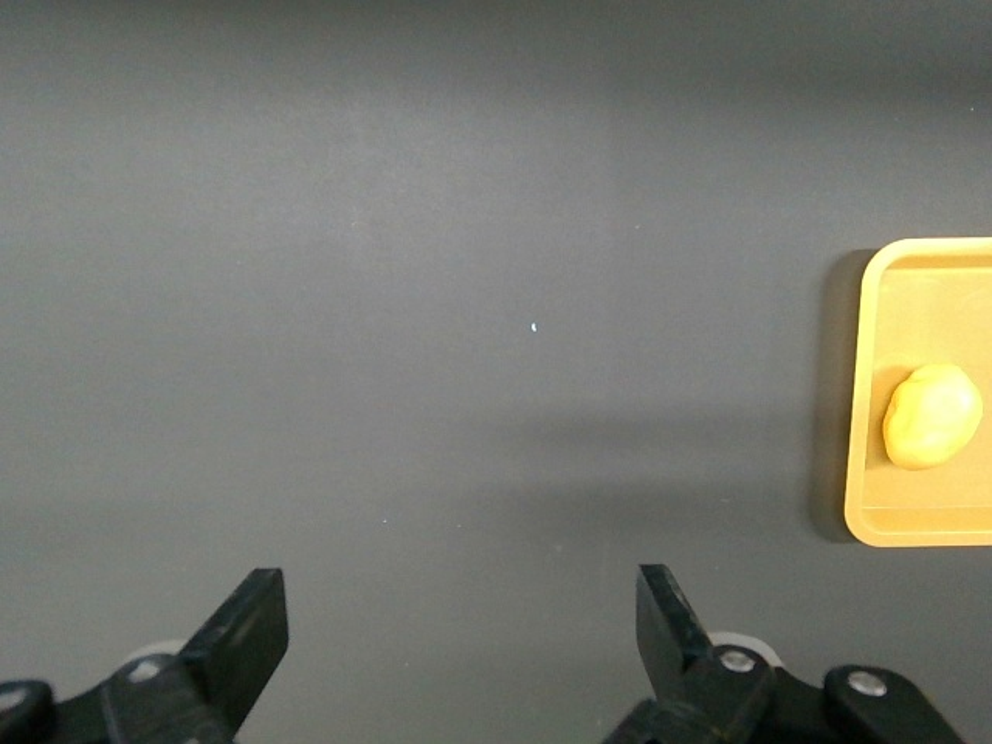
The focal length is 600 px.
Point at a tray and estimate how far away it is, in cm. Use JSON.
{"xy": [924, 313], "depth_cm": 50.9}
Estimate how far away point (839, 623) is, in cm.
55.6
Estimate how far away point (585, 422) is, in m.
0.527
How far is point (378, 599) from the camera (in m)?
0.551
